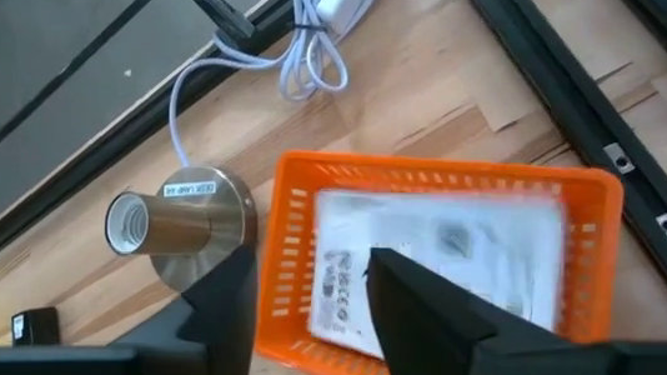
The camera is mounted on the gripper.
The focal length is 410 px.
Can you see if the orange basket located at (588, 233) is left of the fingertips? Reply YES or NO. NO.
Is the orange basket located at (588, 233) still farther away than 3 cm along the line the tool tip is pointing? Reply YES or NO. YES.
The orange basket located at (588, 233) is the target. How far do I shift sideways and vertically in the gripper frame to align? Right 12.0 cm and down 2.0 cm.
